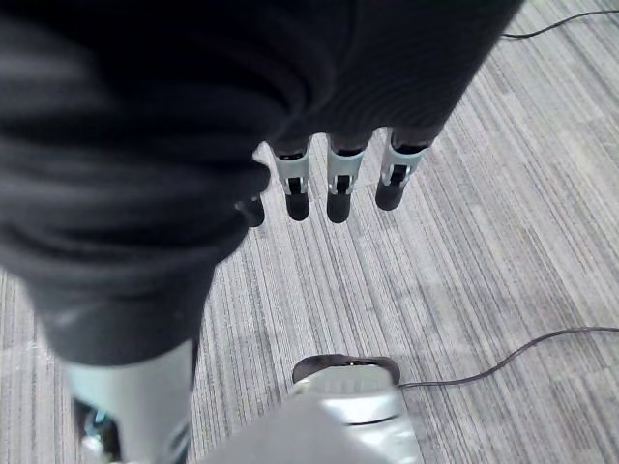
Compute the norm of the vector from point column 511, row 215 to point column 330, row 130. Answer in m.
In the real scene, point column 511, row 215 and point column 330, row 130 are separated by 0.738 m, point to point.
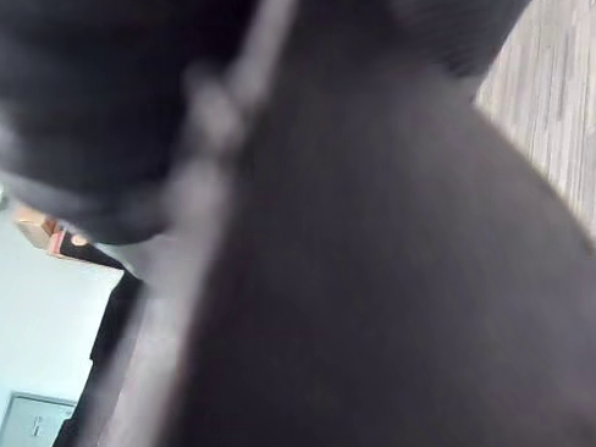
Compute the norm of the vector from point column 497, row 397 to point column 382, row 45. Answer in m.
In the real scene, point column 497, row 397 and point column 382, row 45 are separated by 0.069 m, point to point.
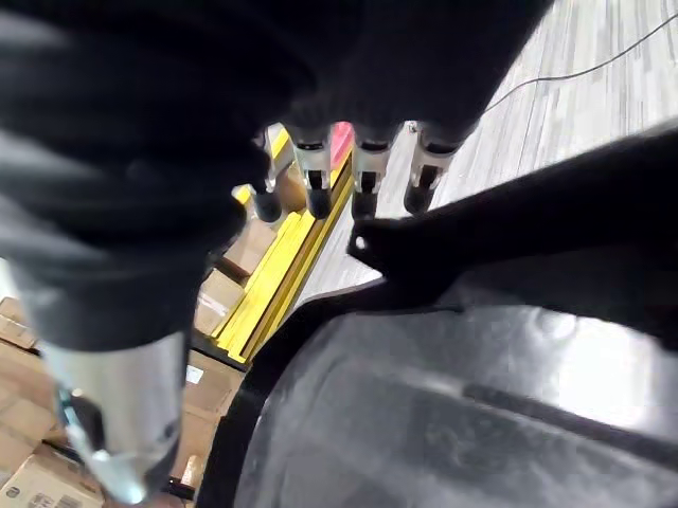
Compute the norm of the vector from point column 368, row 64 to point column 531, row 484. Answer in m.
In the real scene, point column 368, row 64 and point column 531, row 484 are separated by 0.128 m, point to point.
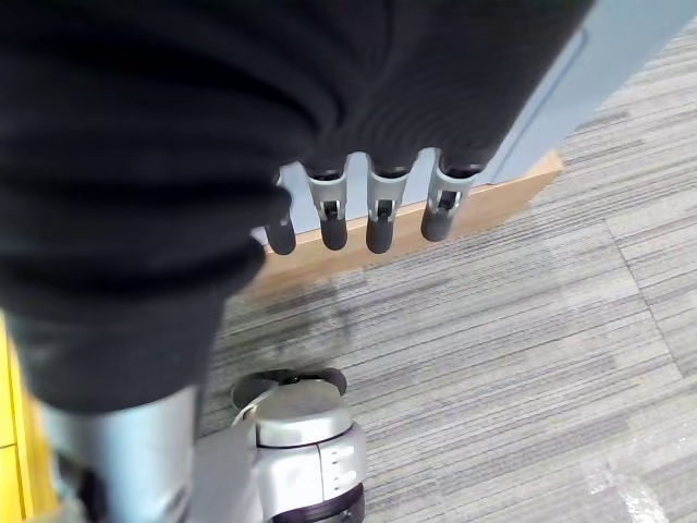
Compute the norm of the vector from point column 529, row 359 to point column 17, row 484. Answer in m.
In the real scene, point column 529, row 359 and point column 17, row 484 are separated by 0.649 m, point to point.
